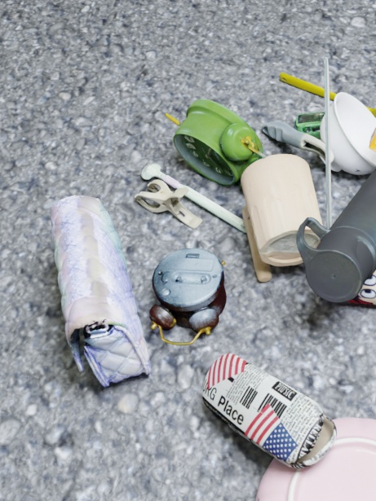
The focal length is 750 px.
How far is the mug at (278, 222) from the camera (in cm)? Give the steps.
Opposite edges: (269, 155), (294, 265)
Actual span ~ 13.3 cm
Span in pixels = sqrt((294 - 269)**2 + (265 - 155)**2) = 113 px
Distance = focal length * actual span / span in pixels = 750 * 13.3 / 113 = 88.3 cm
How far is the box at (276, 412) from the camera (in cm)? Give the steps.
Opposite edges: (208, 372), (327, 451)
Actual span ~ 13.9 cm
Span in pixels = sqrt((327 - 208)**2 + (451 - 372)**2) = 143 px
Distance = focal length * actual span / span in pixels = 750 * 13.9 / 143 = 72.9 cm
